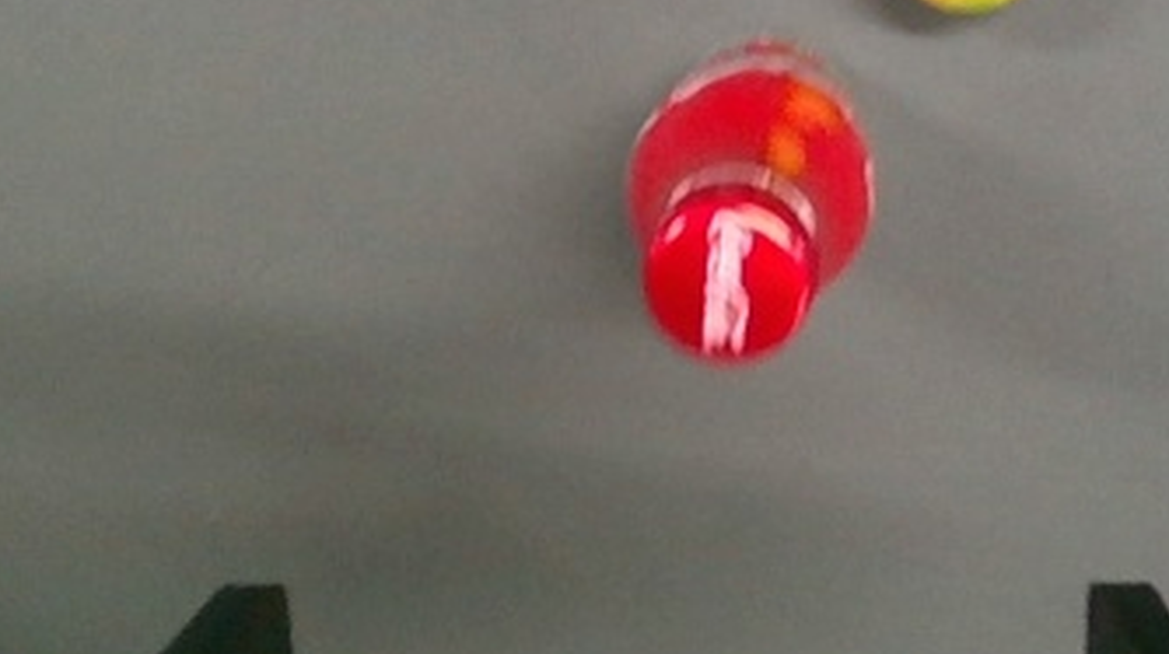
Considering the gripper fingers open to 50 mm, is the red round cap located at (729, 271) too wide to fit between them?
no
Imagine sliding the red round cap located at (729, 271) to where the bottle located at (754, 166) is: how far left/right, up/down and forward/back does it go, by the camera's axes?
right 4 mm, up 16 mm, forward 19 mm
